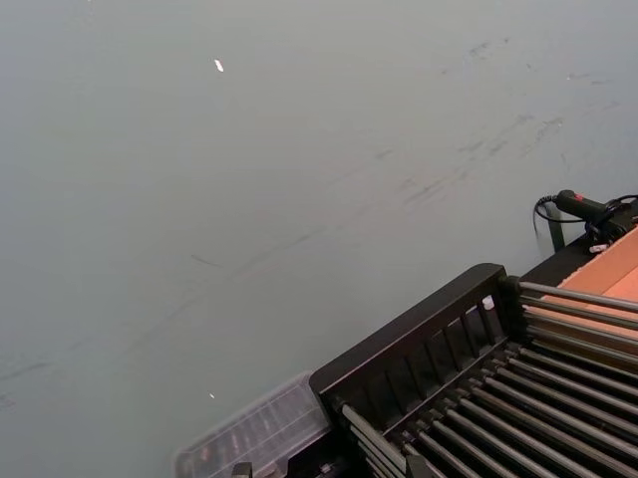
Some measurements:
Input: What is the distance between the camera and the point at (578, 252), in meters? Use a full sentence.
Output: Measured from the camera, the point at (578, 252) is 0.551 m away.
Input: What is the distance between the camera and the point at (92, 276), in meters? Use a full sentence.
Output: Measured from the camera, the point at (92, 276) is 0.391 m away.
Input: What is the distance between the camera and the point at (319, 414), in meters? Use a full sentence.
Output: Measured from the camera, the point at (319, 414) is 0.389 m away.
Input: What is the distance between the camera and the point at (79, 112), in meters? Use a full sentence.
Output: Measured from the camera, the point at (79, 112) is 0.338 m away.
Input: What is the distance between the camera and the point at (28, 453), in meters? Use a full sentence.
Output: Measured from the camera, the point at (28, 453) is 0.427 m away.
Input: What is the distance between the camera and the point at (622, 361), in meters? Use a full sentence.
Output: Measured from the camera, the point at (622, 361) is 0.314 m away.
